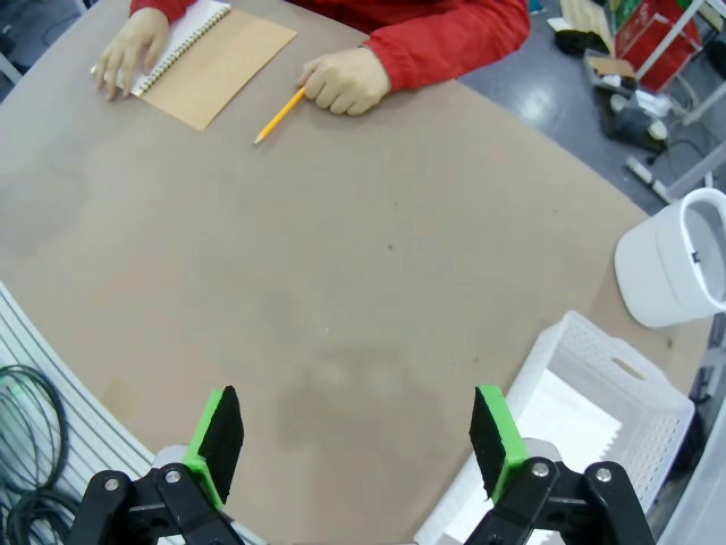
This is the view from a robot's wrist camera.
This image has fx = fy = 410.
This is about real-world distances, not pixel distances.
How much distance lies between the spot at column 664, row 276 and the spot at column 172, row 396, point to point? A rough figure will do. About 54 centimeters apart.
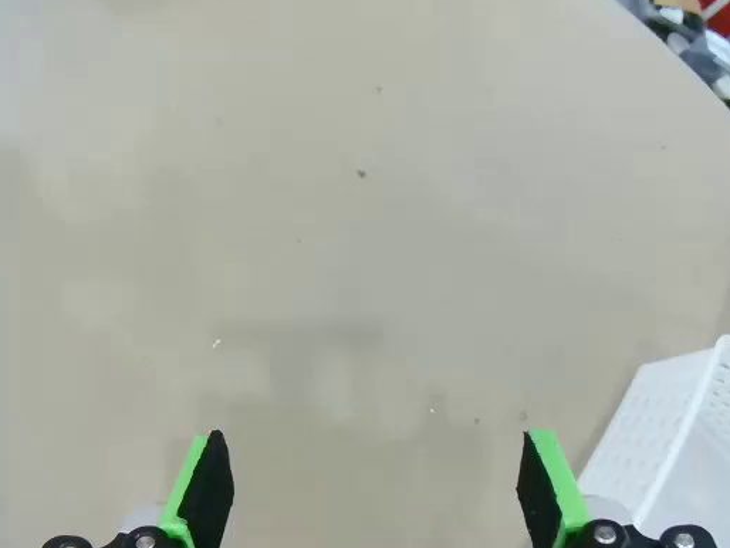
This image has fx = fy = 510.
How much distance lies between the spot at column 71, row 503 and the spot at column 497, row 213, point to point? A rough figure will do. About 27 centimeters apart.
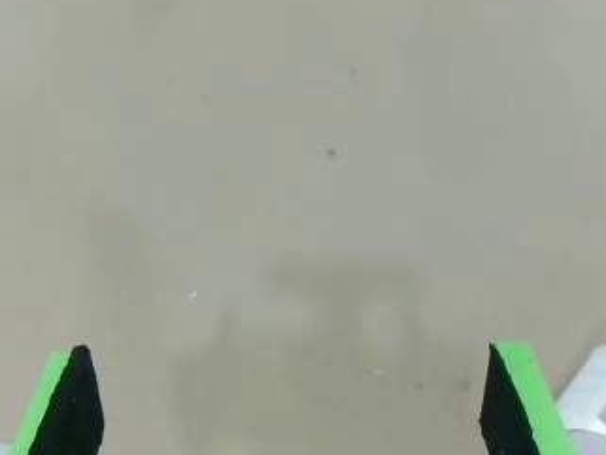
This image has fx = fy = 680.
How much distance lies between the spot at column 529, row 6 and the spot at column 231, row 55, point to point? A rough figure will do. About 19 centimeters apart.
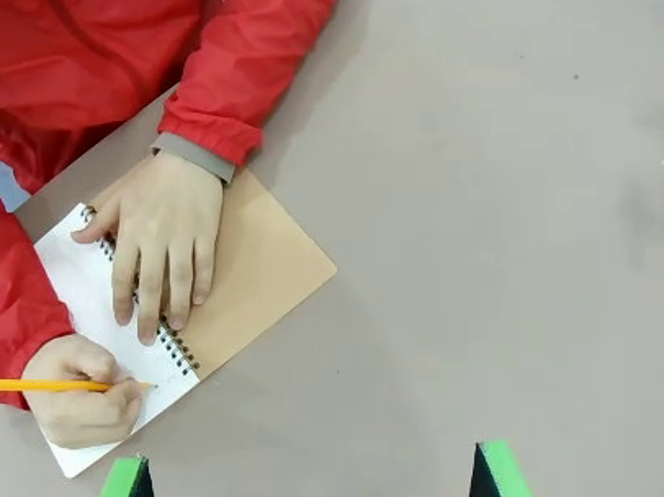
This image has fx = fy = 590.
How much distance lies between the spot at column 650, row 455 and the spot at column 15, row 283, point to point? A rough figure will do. About 51 centimeters apart.
